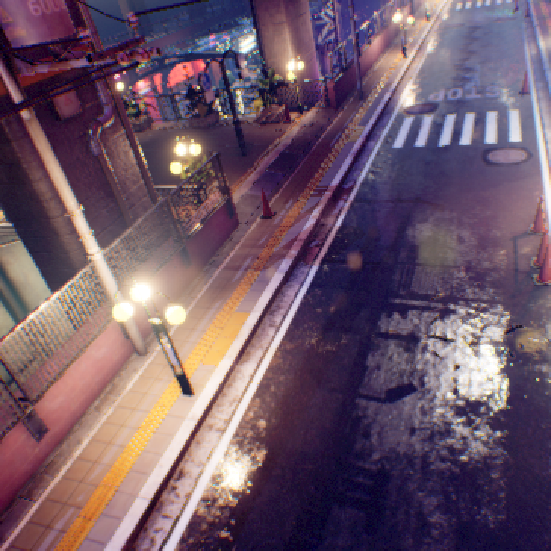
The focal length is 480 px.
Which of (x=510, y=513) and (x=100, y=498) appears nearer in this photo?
(x=510, y=513)

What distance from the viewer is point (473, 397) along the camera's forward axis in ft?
24.3

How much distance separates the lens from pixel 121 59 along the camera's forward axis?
5.71m

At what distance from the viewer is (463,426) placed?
7.04m

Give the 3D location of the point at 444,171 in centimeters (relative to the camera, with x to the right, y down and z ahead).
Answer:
(507, -311, 1408)

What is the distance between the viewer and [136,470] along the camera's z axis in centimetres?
748

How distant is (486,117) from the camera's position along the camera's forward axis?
1701 centimetres

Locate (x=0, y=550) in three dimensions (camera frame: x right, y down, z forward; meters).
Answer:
(-3.70, 3.72, 6.91)

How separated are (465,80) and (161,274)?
17.7 metres

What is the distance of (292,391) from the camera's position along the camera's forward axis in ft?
27.4

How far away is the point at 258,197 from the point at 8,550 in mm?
10150

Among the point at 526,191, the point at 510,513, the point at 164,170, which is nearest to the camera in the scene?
the point at 510,513

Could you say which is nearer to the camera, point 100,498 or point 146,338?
point 100,498

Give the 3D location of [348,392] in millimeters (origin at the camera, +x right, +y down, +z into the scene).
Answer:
(1249, 1948, 8045)

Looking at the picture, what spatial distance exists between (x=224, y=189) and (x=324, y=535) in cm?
831

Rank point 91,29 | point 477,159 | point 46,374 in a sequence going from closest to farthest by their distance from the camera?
1. point 46,374
2. point 91,29
3. point 477,159

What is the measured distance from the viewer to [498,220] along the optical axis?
1134cm

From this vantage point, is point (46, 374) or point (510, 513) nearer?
point (510, 513)

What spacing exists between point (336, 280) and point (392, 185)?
4808 millimetres

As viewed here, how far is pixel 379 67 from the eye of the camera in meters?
25.4

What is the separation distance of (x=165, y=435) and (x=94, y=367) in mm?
1937

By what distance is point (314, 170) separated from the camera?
15596 millimetres

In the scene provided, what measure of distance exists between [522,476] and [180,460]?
4922 mm
